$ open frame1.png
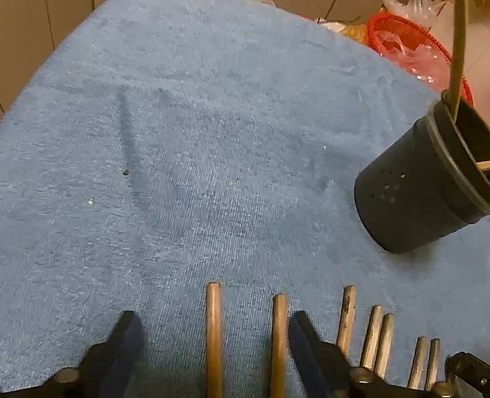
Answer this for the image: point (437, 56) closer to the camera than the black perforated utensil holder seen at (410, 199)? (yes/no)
No.
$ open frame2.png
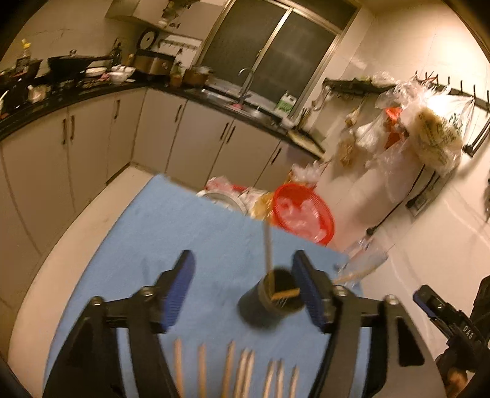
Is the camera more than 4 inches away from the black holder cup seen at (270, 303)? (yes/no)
Yes.
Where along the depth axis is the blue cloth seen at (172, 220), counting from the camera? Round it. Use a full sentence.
Measured from the camera, the blue cloth seen at (172, 220) is 15 inches away.
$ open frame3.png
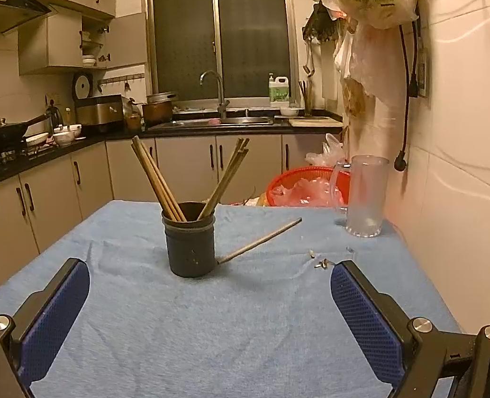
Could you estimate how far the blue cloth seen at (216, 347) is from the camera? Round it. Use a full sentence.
Measured from the camera, the blue cloth seen at (216, 347) is 12 inches away.
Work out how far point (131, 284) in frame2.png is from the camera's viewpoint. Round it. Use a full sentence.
The image puts point (131, 284) in frame2.png at a depth of 9 inches.
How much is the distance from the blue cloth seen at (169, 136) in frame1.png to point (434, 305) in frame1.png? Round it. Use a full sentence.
The straight-line distance between the blue cloth seen at (169, 136) in frame1.png and point (434, 305) in frame1.png is 9 inches.
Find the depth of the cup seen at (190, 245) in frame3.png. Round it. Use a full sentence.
The depth at the cup seen at (190, 245) in frame3.png is 17 inches.
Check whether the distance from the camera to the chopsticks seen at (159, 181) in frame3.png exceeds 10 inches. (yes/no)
Yes.
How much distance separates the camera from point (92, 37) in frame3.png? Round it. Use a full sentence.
The distance from the camera to point (92, 37) in frame3.png is 72 inches.
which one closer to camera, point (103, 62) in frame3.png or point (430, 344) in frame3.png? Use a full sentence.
For point (103, 62) in frame3.png versus point (430, 344) in frame3.png, closer to the camera is point (430, 344) in frame3.png.
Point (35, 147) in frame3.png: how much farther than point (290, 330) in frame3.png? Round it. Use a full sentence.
Along the optical axis, point (35, 147) in frame3.png lies beyond point (290, 330) in frame3.png by 38 inches.
